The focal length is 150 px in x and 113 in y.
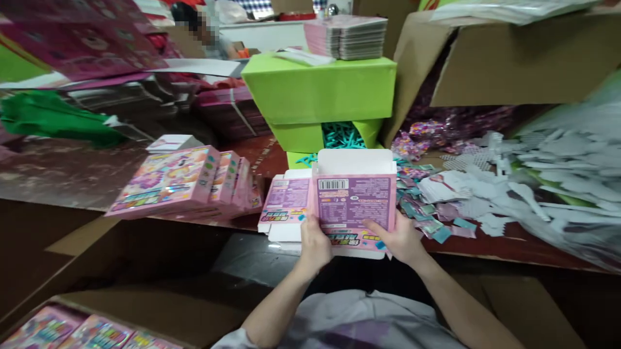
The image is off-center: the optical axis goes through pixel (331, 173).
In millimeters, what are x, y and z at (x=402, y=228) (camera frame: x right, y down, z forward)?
(111, 113, 240)

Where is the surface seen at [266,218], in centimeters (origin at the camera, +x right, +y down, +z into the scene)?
(-17.1, 15.7, 40.6)

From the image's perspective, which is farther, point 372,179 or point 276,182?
point 276,182

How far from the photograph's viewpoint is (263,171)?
62.9 centimetres

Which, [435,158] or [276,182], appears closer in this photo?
[276,182]

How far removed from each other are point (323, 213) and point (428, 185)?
0.393 meters

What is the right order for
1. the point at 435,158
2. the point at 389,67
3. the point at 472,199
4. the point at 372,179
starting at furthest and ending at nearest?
1. the point at 435,158
2. the point at 472,199
3. the point at 389,67
4. the point at 372,179

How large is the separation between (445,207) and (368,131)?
40.8 cm

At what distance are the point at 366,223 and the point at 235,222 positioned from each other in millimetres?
812

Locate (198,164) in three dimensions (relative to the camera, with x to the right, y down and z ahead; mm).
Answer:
(-266, -23, 309)

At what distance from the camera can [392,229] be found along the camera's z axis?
251mm

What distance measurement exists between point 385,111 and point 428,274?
534 mm

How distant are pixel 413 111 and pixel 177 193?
2.334ft

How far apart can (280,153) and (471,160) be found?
2.460ft

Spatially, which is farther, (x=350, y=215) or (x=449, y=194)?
(x=449, y=194)

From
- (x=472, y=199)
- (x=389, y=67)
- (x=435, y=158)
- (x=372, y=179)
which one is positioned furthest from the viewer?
(x=435, y=158)

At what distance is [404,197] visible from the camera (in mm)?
495

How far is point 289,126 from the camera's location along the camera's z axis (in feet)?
1.752

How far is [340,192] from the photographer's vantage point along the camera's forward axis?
24.6 cm

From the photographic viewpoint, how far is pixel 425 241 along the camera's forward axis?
0.426 metres

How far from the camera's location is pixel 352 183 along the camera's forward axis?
242 millimetres

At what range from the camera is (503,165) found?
0.544 metres

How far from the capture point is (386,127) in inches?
24.09
